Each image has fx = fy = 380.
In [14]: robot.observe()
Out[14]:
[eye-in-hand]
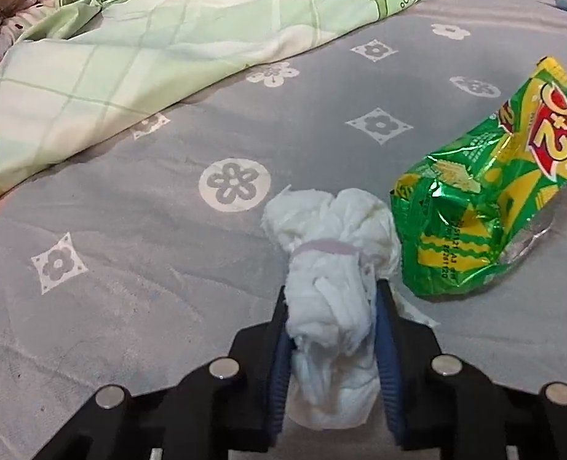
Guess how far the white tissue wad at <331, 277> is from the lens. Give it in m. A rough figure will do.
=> 0.11 m
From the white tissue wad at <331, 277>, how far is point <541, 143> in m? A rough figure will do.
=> 0.14 m
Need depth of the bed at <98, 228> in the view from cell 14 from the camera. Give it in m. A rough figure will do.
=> 0.23 m
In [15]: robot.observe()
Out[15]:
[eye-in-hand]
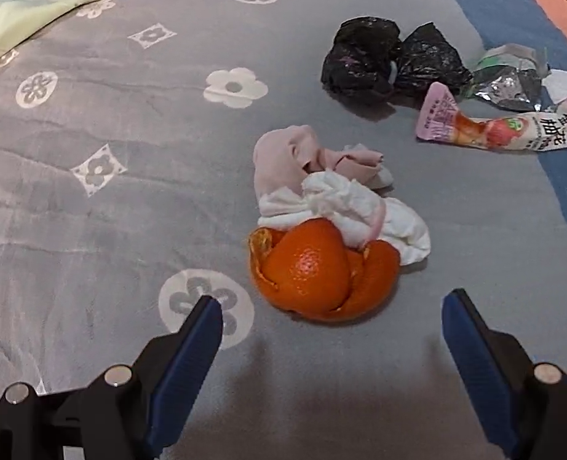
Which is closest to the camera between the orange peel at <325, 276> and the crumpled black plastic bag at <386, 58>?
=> The orange peel
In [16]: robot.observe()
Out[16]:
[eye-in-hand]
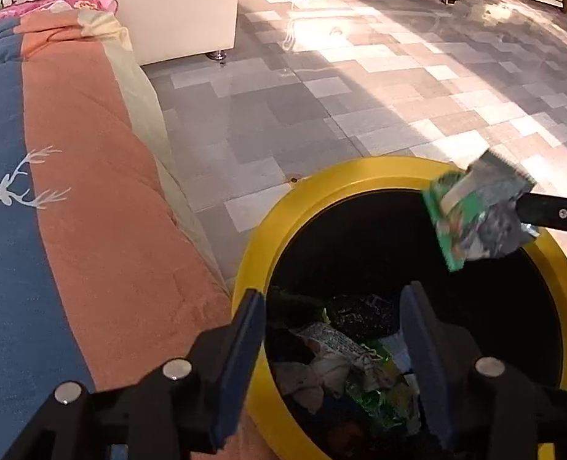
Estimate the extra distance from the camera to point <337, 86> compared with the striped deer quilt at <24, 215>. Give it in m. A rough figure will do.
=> 1.01 m
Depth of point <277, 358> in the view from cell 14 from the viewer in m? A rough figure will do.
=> 0.09 m
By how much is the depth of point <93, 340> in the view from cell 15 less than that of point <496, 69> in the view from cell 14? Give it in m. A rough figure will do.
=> 0.14 m
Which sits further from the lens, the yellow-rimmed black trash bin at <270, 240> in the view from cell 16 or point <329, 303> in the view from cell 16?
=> Point <329, 303> in the view from cell 16
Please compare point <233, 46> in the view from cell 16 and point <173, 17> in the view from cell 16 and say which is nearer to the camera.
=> Point <173, 17> in the view from cell 16
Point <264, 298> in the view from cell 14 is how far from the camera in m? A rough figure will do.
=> 0.19 m
